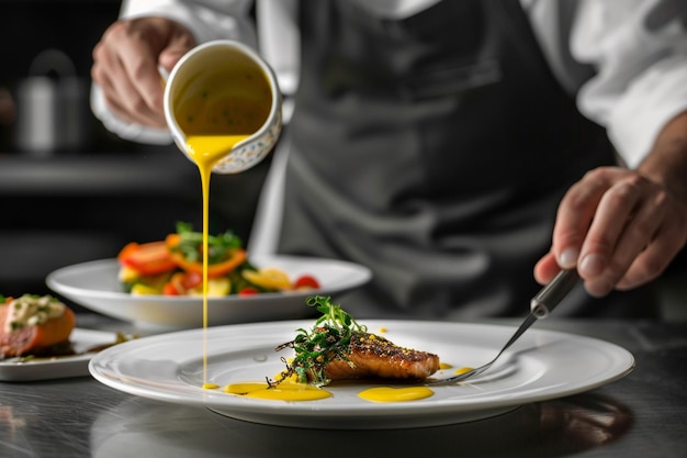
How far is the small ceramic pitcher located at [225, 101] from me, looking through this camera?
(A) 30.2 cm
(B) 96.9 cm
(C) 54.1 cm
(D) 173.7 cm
B
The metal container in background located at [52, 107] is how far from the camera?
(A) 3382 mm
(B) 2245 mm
B
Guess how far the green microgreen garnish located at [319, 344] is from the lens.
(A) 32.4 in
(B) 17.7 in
A
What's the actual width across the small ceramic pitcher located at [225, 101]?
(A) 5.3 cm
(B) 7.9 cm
B
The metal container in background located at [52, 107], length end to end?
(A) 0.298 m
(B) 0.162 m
B
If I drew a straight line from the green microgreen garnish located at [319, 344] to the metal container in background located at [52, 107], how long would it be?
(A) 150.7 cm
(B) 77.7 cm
A
